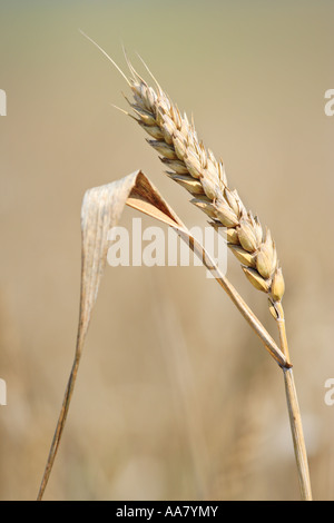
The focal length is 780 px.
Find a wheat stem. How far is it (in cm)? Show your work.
Position in the image: (297, 434)
Edge pixels: (287, 368), (307, 500)
Size in the image = sqrt((307 - 287)^2 + (500 - 368)^2) = 134 px
Actual size ≈ 4.4 cm
Distance from the camera = focal length * actual size / size in the image = 780 * 4.4 / 134 = 25.6 cm
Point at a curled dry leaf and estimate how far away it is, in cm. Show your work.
Position in the image: (96, 257)
Edge pixels: (40, 497), (149, 181)
Size in the image = sqrt((149 - 40)^2 + (497 - 181)^2) = 334 px
Actual size ≈ 11.4 cm
Distance from the camera = focal length * actual size / size in the image = 780 * 11.4 / 334 = 26.6 cm
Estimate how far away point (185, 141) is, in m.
0.29
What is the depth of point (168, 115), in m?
0.29
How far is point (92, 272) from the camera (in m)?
0.25
